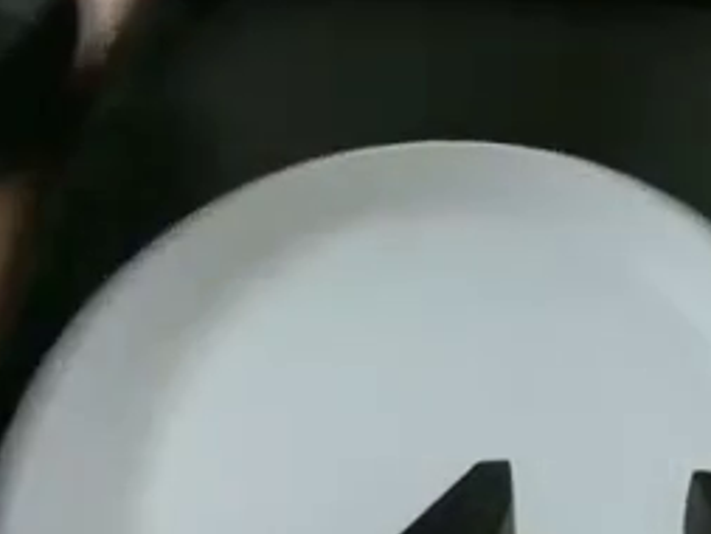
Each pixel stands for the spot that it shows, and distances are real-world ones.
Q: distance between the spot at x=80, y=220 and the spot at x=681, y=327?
9.0 inches
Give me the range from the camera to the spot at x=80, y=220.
14.7 inches
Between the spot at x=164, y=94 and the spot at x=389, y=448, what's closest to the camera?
the spot at x=389, y=448
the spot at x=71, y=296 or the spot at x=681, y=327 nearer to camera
the spot at x=681, y=327
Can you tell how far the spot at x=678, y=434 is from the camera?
11.1 inches
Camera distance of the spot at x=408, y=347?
12.5 inches
